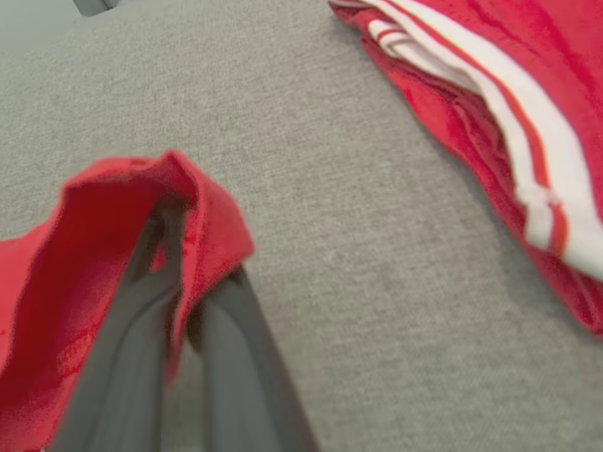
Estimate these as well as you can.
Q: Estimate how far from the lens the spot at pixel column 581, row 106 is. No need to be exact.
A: ~14cm
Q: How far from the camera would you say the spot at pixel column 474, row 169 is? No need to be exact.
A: ~16cm
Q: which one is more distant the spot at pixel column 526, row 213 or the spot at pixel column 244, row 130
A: the spot at pixel column 244, row 130
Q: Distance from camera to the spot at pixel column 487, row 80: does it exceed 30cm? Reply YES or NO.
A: NO
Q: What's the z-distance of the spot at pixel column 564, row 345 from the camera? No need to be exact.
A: ~13cm
